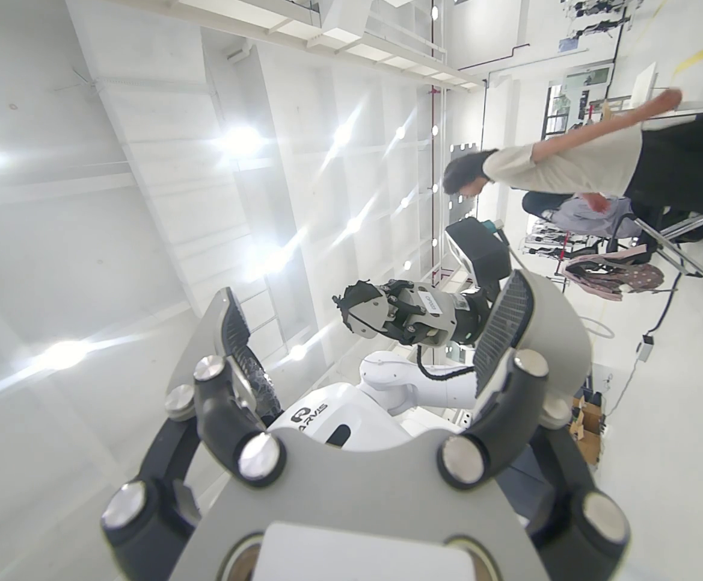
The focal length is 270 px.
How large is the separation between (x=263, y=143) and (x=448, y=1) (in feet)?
20.225

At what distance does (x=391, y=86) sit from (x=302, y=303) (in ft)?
18.035

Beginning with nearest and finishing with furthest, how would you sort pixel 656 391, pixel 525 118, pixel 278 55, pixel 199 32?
pixel 656 391 < pixel 199 32 < pixel 278 55 < pixel 525 118

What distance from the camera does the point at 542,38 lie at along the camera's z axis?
5222 millimetres

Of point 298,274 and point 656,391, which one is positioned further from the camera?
point 298,274

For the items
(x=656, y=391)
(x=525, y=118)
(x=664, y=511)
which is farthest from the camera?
(x=525, y=118)

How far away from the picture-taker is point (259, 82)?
431.0 cm

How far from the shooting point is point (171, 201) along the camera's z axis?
13.123ft

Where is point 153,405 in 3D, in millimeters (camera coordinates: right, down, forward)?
(-2957, 1693, 4376)

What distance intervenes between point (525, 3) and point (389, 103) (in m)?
3.460

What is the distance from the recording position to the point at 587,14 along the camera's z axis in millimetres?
4471

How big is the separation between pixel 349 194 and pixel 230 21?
10.796 feet

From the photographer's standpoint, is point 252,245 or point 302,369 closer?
point 252,245

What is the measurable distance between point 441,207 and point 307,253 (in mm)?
4587

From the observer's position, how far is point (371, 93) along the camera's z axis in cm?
562.8

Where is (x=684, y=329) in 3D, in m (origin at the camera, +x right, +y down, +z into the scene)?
(2.616, 0.301, 1.995)

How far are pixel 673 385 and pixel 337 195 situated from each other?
525.8 cm

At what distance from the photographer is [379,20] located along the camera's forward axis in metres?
4.958

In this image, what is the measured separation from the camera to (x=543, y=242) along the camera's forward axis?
542.7 cm

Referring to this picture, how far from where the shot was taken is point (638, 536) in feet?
7.003

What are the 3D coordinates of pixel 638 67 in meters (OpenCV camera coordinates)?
(4.819, -3.739, 3.897)

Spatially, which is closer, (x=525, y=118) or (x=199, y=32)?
(x=199, y=32)

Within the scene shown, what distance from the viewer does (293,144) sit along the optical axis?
4.760 meters
